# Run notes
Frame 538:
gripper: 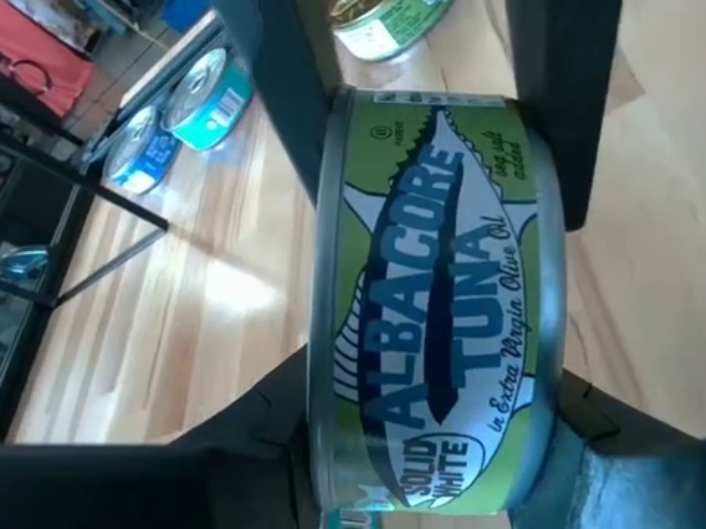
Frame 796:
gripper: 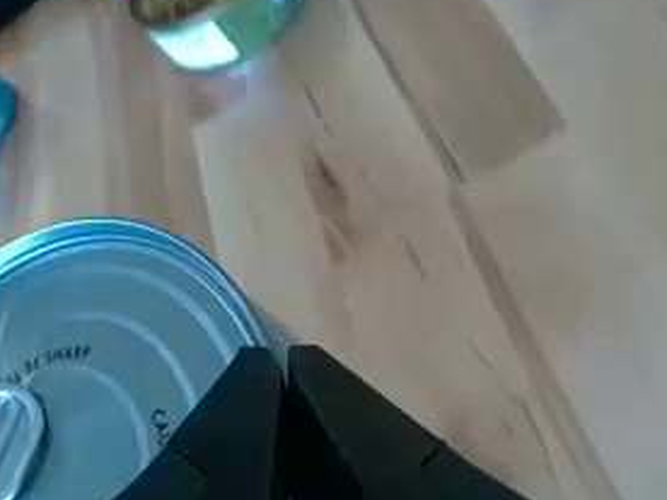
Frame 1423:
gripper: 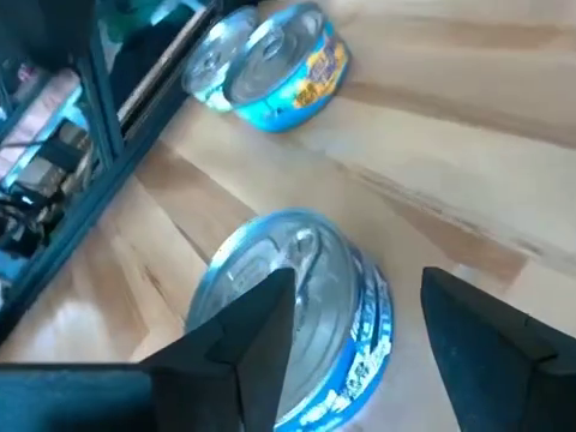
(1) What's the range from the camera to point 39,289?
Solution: 406 mm or so.
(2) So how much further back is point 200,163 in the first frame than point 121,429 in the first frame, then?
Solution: 114 mm farther.
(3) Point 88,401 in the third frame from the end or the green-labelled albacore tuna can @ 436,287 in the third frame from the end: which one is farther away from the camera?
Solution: It would be point 88,401 in the third frame from the end.
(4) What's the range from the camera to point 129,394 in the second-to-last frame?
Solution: About 125 mm from the camera.
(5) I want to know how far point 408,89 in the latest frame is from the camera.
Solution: That's 202 mm.
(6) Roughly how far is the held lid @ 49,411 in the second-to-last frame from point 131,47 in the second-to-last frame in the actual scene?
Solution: 319 mm
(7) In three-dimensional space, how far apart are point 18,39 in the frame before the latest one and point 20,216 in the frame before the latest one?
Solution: That's roughly 159 mm.
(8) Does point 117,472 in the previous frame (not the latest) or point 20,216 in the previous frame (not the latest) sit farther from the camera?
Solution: Point 20,216 in the previous frame (not the latest) lies farther out.
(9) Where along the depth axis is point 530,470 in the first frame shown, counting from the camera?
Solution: Maybe 67 mm.
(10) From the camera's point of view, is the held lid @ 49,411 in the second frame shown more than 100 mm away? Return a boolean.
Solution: True
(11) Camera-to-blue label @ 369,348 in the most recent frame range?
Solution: 128 mm or so.
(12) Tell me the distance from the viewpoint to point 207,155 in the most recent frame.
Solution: Estimated at 320 mm.
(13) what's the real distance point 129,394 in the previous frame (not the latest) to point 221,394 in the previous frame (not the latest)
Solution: Around 44 mm, point to point.
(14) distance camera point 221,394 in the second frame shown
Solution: Somewhere near 87 mm.
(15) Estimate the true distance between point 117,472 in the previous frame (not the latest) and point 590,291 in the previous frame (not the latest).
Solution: Roughly 154 mm in a straight line.
